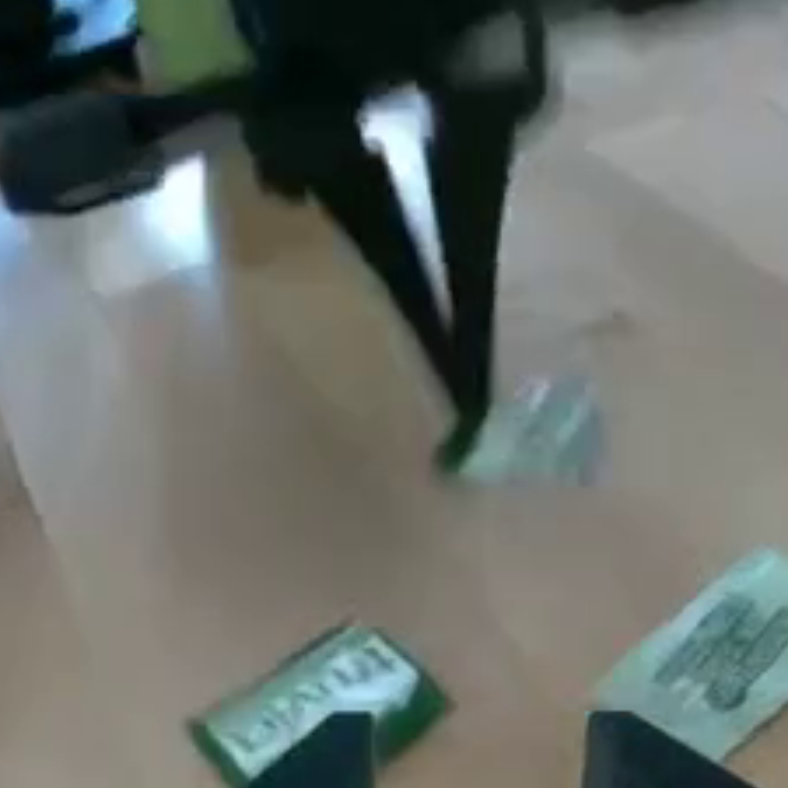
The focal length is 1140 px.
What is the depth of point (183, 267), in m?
0.42
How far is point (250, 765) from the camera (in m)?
0.26
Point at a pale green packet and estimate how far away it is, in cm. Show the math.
Location: (772, 625)
Edge pixels: (690, 605), (776, 711)
Apparent size = sqrt((776 - 690)^2 + (711 - 605)^2) = 136 px
Physical size ≈ 3.3 cm
Depth = focal length * physical size / apparent size = 1140 * 3.3 / 136 = 27.7 cm
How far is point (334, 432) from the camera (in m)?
0.34
